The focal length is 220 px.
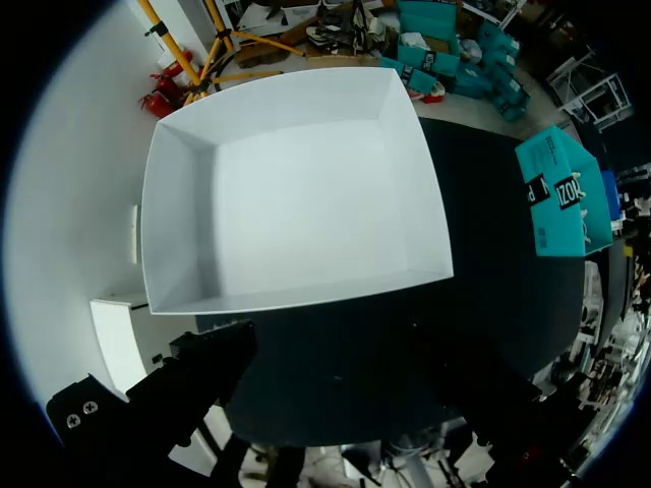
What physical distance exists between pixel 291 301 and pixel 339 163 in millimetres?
246

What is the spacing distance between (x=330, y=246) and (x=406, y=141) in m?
0.199

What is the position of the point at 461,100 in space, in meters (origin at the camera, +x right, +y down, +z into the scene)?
(1.024, -1.180, 1.153)

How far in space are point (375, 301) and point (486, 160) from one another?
39.7cm

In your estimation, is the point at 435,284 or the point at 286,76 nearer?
the point at 286,76

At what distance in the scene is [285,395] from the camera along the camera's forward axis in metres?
0.336

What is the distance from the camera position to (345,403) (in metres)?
0.337

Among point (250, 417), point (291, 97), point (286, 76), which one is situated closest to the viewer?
point (286, 76)

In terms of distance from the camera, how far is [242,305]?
0.232 meters

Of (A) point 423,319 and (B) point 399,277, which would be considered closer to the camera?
(B) point 399,277

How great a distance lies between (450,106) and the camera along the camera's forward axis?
1.147 metres

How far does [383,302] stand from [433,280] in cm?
15.0

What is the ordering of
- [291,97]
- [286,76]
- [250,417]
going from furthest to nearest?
[250,417]
[291,97]
[286,76]

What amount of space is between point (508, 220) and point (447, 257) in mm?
309

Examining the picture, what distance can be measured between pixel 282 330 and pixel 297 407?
0.564 ft

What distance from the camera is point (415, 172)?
25.5 centimetres

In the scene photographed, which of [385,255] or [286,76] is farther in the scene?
[385,255]

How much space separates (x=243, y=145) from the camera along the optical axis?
1.150 feet

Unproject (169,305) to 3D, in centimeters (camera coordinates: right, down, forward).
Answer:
(-23.5, 8.1, 24.0)

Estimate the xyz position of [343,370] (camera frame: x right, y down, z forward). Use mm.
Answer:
(21, 215, 339)

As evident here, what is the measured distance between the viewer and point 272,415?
1.097 ft

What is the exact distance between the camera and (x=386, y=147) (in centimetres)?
35.1

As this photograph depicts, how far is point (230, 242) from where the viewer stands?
13.54 inches
